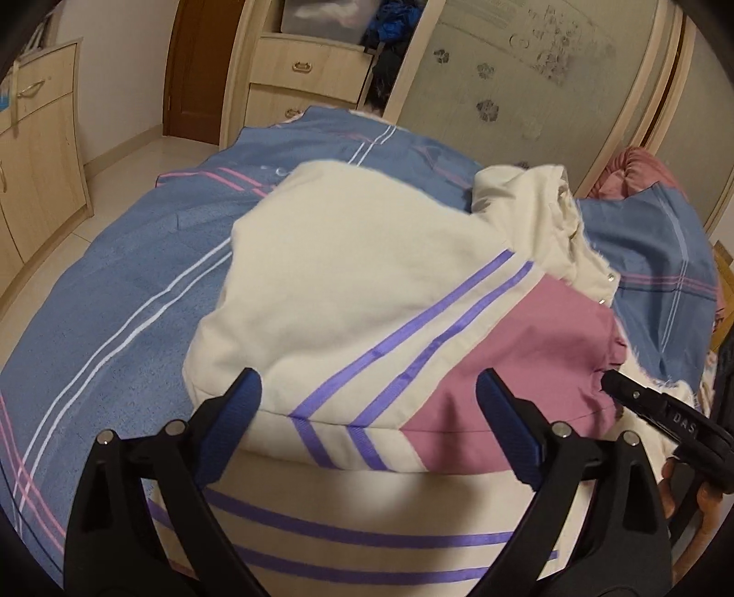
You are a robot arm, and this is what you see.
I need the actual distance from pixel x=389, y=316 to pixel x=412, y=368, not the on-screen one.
2.6 centimetres
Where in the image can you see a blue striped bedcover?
x=138, y=285
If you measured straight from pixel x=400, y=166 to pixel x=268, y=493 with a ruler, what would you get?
42.1 centimetres
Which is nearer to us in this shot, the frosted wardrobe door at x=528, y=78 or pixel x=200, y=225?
pixel x=200, y=225
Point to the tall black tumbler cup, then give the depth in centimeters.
not in view
